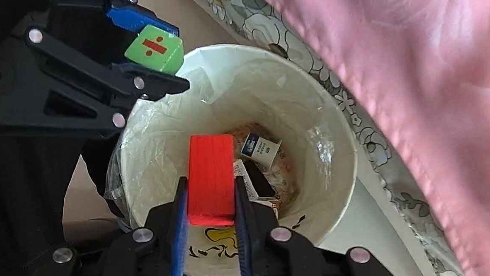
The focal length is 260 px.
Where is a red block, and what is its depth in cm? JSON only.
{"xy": [212, 153], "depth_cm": 12.0}
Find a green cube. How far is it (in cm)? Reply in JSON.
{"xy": [157, 50], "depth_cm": 16.3}
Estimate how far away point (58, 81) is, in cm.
9.9
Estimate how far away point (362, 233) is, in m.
0.474
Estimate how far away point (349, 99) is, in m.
0.229
